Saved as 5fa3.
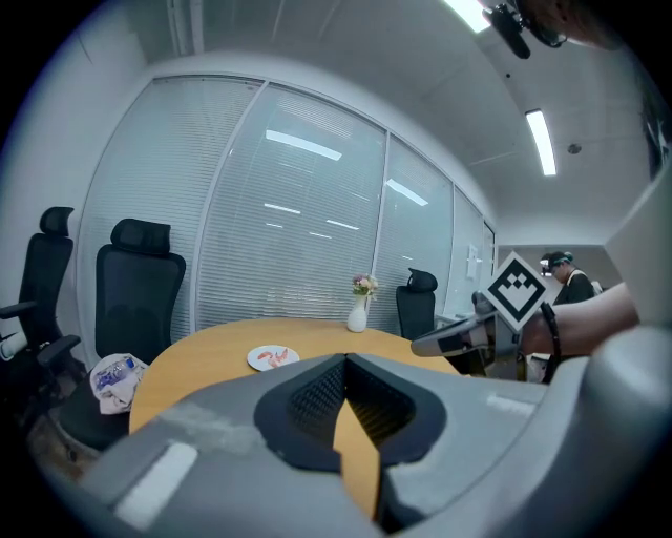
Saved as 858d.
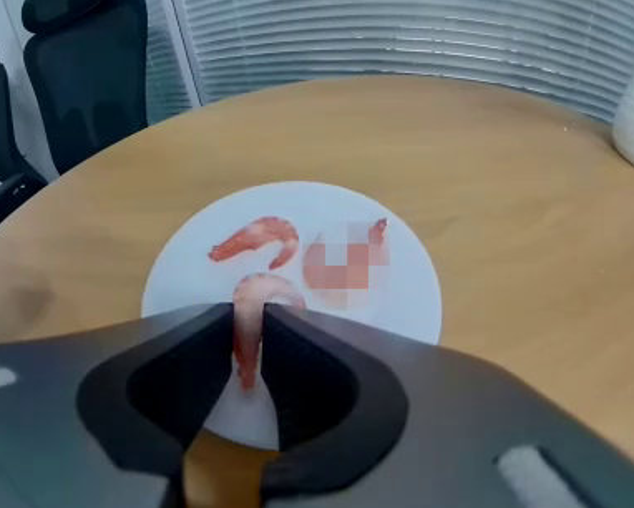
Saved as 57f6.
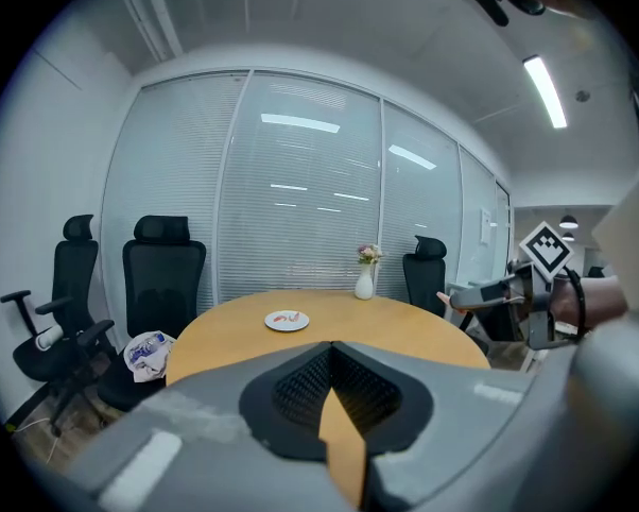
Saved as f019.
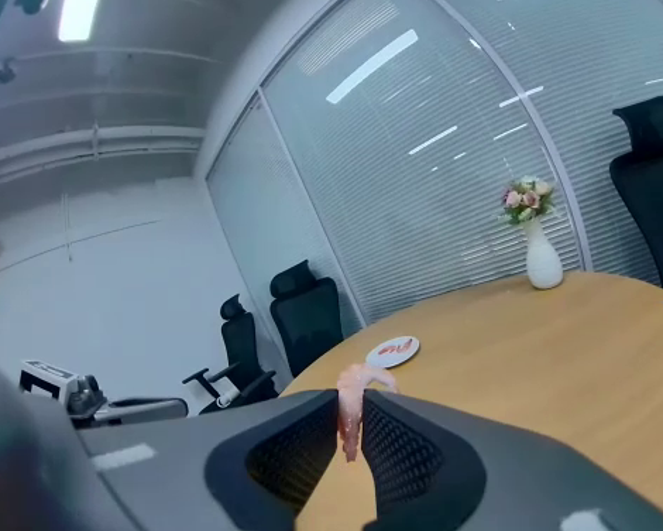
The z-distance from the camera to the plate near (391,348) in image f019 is 55 centimetres.
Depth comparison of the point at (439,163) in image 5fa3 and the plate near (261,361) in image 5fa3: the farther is the point at (439,163) in image 5fa3.
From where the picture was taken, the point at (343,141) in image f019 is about 98 centimetres away.
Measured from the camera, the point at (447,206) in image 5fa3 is 149 centimetres away.
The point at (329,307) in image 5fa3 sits 99 centimetres from the camera.
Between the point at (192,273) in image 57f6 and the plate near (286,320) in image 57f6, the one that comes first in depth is the plate near (286,320) in image 57f6.
